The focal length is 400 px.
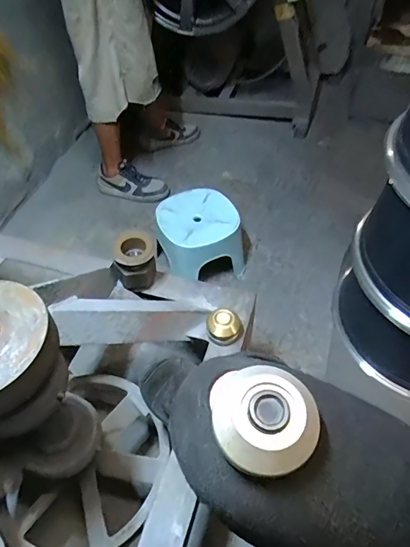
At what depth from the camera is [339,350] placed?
103.6 centimetres

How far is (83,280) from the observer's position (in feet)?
2.340

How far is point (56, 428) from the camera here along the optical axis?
2.046 feet

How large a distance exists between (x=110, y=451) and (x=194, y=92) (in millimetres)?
1438

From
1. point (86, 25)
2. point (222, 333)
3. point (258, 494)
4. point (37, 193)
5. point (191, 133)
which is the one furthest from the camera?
point (191, 133)

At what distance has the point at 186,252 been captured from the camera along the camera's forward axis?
107.2 cm

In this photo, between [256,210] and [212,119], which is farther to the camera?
[212,119]

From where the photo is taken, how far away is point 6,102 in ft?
3.985

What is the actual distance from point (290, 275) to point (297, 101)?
0.792 m

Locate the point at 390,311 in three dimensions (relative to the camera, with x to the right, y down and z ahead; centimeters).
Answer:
(38.0, 7.7, 82.8)

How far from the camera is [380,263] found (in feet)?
2.735

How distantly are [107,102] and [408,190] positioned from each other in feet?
2.790

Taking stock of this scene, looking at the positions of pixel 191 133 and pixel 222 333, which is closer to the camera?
pixel 222 333

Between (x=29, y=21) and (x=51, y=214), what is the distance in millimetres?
590

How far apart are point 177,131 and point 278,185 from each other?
1.497 ft

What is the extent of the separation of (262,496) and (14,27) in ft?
4.869

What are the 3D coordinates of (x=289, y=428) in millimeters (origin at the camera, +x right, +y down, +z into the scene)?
(49, 89, 233)

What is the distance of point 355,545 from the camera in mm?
260

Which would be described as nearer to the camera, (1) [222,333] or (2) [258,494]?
(2) [258,494]

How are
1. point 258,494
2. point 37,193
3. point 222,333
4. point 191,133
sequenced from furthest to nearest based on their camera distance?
point 191,133
point 37,193
point 222,333
point 258,494

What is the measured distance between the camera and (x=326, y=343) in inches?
41.46

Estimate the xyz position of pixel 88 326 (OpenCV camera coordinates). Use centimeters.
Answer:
(-19.2, 8.8, 66.7)

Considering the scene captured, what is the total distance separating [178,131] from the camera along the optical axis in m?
1.554
